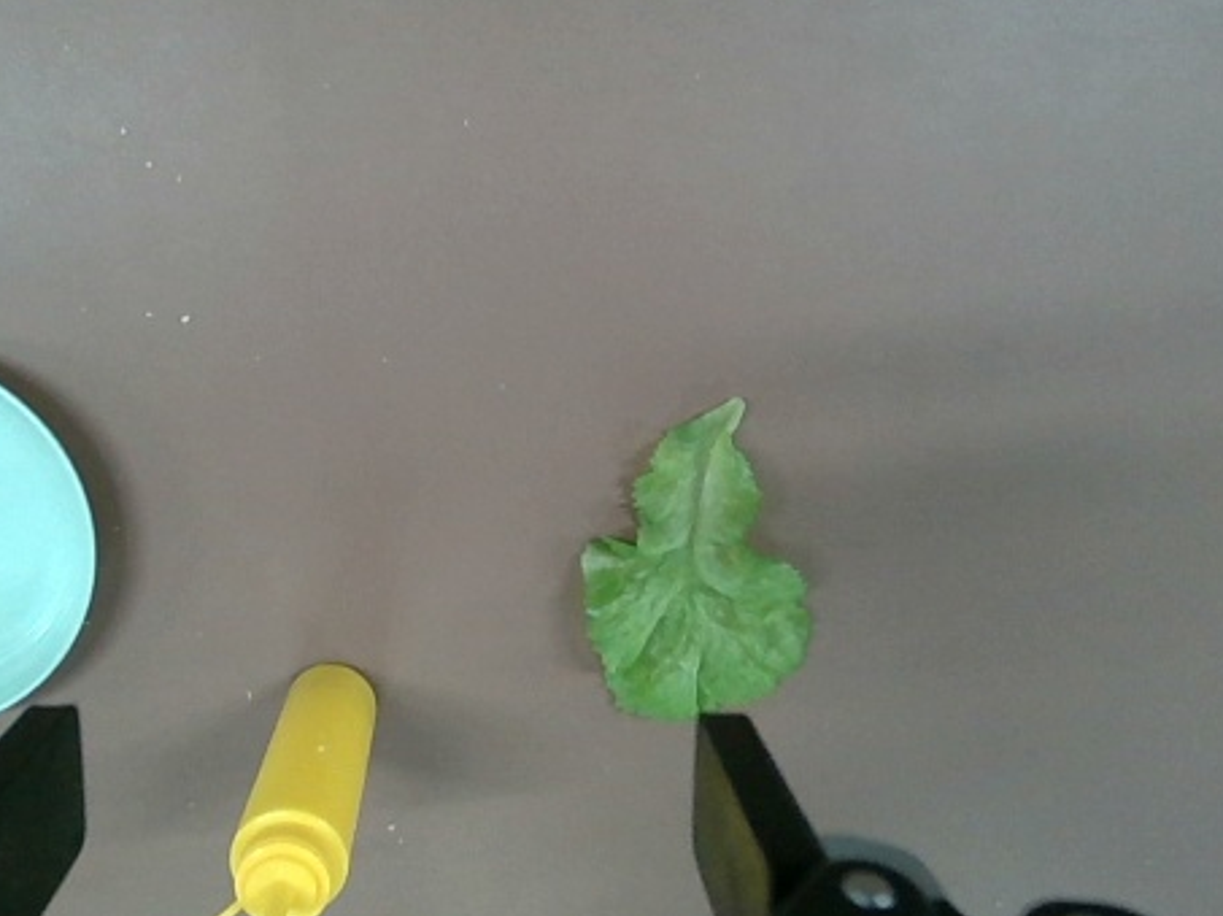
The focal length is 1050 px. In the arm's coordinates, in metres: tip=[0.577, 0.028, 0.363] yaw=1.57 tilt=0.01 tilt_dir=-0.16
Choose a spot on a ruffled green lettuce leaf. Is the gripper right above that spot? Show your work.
Ruffled green lettuce leaf: at (695, 579)
Where the gripper would land: (441, 380)
Gap right in the picture ≈ 0.128 m
Gap up in the picture ≈ -0.103 m
Picture right, in the arm's axes = (cos(yaw), sin(yaw)) = (cos(1.57), sin(1.57)) = (0.001, 1.000)
Picture up, in the arm's axes = (-sin(yaw), cos(yaw)) = (-1.000, 0.001)
Move = gap right × picture right + gap up × picture up = 0.128 × (0.001, 1.000) + (-0.103) × (-1.000, 0.001) = (0.103, 0.128) m
New position = tip + move = (0.577, 0.028) + (0.103, 0.128) = (0.680, 0.156) m
Distance to move = √(0.103² + 0.128²) = 0.164 m
Lined up (within 0.02 m)? 0.164 ≥ 0.02, so no
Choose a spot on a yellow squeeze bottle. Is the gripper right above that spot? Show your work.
Yellow squeeze bottle: at (303, 790)
Where the gripper would land: (441, 380)
Gap right in the picture ≈ -0.057 m
Gap up in the picture ≈ -0.154 m
Picture right, in the arm's axes = (cos(yaw), sin(yaw)) = (cos(1.57), sin(1.57)) = (0.001, 1.000)
Picture up, in the arm's axes = (-sin(yaw), cos(yaw)) = (-1.000, 0.001)
Move = gap right × picture right + gap up × picture up = -0.057 × (0.001, 1.000) + (-0.154) × (-1.000, 0.001) = (0.154, -0.057) m
New position = tip + move = (0.577, 0.028) + (0.154, -0.057) = (0.731, -0.029) m
Distance to move = √(0.154² + (-0.057)²) = 0.164 m
Lined up (within 0.02 m)? 0.164 ≥ 0.02, so no
